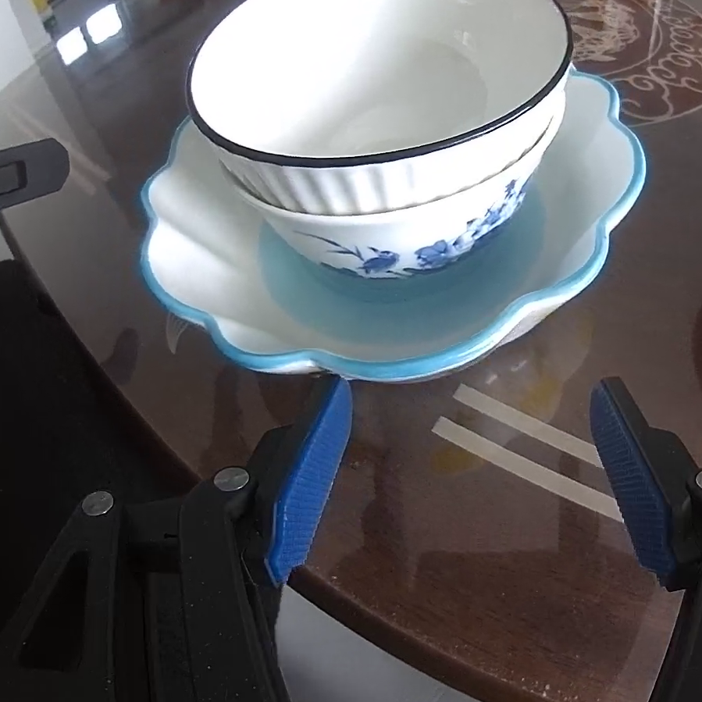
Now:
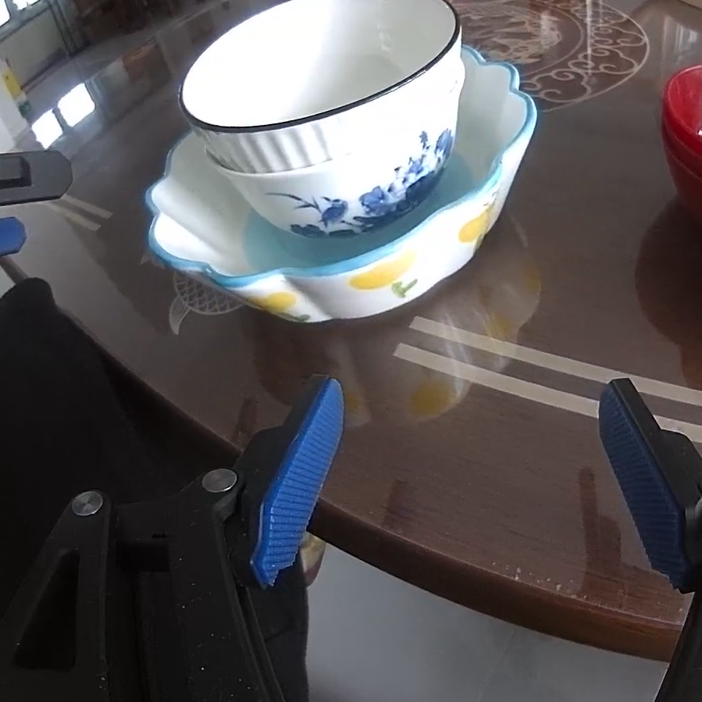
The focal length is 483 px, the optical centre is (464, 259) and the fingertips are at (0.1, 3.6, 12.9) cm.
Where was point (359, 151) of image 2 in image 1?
[426, 203]
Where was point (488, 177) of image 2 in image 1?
[585, 264]
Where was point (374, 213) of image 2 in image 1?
[430, 265]
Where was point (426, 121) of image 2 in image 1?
[517, 167]
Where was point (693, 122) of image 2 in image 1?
out of view
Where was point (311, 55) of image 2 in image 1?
[363, 30]
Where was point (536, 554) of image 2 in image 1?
[564, 671]
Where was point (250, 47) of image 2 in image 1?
[290, 11]
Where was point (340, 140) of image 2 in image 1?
[403, 188]
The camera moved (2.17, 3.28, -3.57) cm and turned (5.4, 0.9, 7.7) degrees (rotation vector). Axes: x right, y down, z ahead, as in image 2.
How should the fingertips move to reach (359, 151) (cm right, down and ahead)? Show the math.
In image 1: (426, 203)
Lens distortion: small
Corrected for the turn = (426, 203) rotated by (-5.4, -0.9, -7.7) degrees = (415, 255)
Shift in y = 255 − 151 = 104 px
Pixels from centre = 255 − 259 = -4 px
Depth = (focal length × move down − pixels from centre × move ahead) ÷ shift = (483 × 3.28 − (-4) × (-3.57)) ÷ 104 = (1584.24 − 14.28) ÷ 104 = 1569.96 ÷ 104 = 15.1 cm
Right of the camera ≈ -3.4 cm
Down from the camera ≈ -3.5 cm
From the fingertips = (right, down, depth) − fingertips = (-3.4, -3.5, 15.1) − (0.1, 3.6, 12.9) = (-3.5, -7.1, 2.2) cm
Is that point where the fingertips would close? no
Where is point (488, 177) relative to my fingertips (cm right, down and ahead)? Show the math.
In image 1: (585, 264)
Lens distortion: small
Corrected for the turn = (585, 264) rotated by (-5.4, -0.9, -7.7) degrees = (580, 294)
Shift in y = 294 − 177 = 117 px
Pixels from centre = 294 − 259 = 35 px
Depth = (focal length × move down − pixels from centre × move ahead) ÷ shift = (483 × 3.28 − 35 × (-3.57)) ÷ 117 = (1584.24 − (-124.95)) ÷ 117 = 1709.19 ÷ 117 = 14.6 cm
Right of the camera = (x − centre x) × depth ÷ focal length = (488 − 464) × 14.6 ÷ 483 = 0.7 cm
Down from the camera = (y − centre y) × depth ÷ focal length = (177 − 259) × 14.6 ÷ 483 = -2.5 cm
From the fingertips = (right, down, depth) − fingertips = (0.7, -2.5, 14.6) − (0.1, 3.6, 12.9) = (0.6, -6.1, 1.7) cm
Is that point where the fingertips would close? no
